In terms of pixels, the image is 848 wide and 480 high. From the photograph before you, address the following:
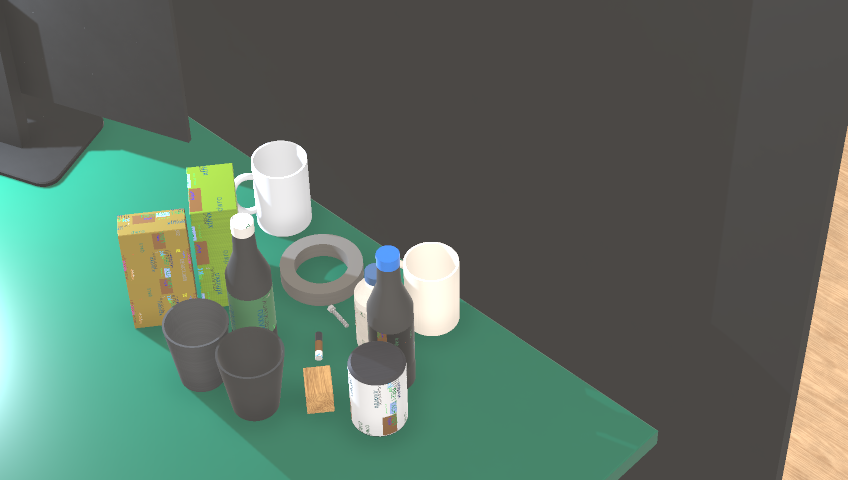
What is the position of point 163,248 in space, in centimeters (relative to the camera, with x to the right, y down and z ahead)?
(-34.1, 1.1, 251.6)

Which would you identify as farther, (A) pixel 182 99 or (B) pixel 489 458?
(A) pixel 182 99

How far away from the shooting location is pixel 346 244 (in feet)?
8.819

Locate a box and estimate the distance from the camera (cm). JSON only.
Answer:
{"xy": [156, 263], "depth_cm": 253.3}

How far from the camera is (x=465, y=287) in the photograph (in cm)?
324.6

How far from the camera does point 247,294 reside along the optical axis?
2.482 metres

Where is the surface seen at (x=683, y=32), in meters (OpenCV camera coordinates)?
(0.339, -0.271, 2.512)

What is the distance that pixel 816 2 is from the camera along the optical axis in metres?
2.315

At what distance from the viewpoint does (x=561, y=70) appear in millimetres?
2739

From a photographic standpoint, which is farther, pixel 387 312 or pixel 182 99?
pixel 182 99

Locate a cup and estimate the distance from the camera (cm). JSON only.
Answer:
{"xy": [252, 371], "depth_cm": 252.2}

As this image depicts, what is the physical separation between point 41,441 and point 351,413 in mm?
401

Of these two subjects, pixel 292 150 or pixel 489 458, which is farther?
pixel 292 150

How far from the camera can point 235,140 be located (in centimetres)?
353.9

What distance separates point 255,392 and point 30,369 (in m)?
0.336

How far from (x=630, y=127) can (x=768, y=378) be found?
42.5cm

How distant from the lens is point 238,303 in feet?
8.197

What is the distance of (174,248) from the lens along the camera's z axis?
251.9cm

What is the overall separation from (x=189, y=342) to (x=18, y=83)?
52.2cm
